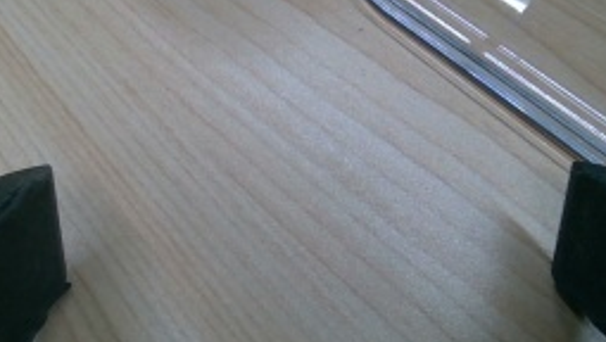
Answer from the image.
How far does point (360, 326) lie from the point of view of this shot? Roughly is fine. about 10 centimetres
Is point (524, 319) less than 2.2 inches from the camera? no
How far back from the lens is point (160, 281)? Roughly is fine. about 10 centimetres
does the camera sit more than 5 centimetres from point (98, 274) yes
